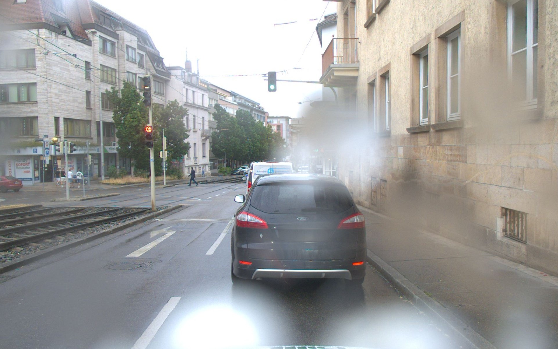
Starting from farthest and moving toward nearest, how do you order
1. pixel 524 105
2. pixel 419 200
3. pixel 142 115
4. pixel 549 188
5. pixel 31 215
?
pixel 142 115
pixel 31 215
pixel 419 200
pixel 524 105
pixel 549 188

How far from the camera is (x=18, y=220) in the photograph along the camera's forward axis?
707 inches

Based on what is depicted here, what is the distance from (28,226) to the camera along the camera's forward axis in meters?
14.1

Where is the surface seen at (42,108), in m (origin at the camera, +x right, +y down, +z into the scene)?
(-23.28, -6.16, 46.55)

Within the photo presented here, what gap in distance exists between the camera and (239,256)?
564 centimetres

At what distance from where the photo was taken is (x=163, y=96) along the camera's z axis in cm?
7066

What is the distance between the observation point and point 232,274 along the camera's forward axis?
5577mm

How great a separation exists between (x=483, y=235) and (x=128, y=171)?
5957 centimetres

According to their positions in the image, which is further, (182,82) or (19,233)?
(182,82)

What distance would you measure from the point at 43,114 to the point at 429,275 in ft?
157

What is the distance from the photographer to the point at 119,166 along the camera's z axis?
197 ft

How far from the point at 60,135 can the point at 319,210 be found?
159 ft

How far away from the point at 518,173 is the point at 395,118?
685 cm

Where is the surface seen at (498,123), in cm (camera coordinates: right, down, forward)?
(348, -77, 741)

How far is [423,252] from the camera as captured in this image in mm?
8022

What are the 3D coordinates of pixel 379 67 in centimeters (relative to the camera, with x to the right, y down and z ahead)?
(329, -333, 1540)

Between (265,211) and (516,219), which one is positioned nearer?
(265,211)

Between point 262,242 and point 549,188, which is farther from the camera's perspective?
point 549,188

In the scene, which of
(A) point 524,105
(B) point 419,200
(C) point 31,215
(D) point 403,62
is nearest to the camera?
(A) point 524,105

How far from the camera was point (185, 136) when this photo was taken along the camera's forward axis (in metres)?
64.7

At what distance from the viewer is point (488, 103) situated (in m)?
7.80

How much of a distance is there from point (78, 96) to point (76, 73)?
232 cm

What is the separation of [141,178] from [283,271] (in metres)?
52.1
